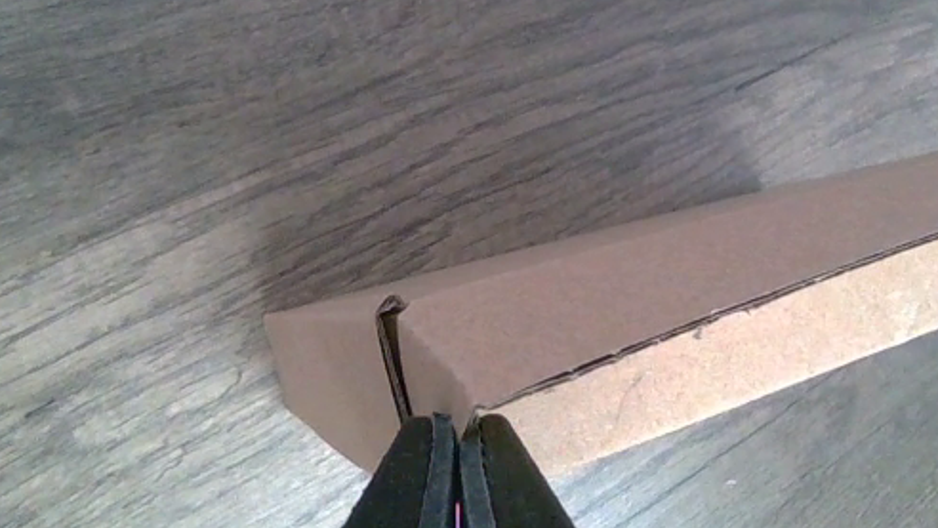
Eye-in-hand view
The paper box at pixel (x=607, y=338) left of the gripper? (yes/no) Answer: No.
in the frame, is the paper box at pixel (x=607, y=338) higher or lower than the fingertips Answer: Higher.
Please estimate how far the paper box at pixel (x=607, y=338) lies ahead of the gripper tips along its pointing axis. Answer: About 0.8 inches.
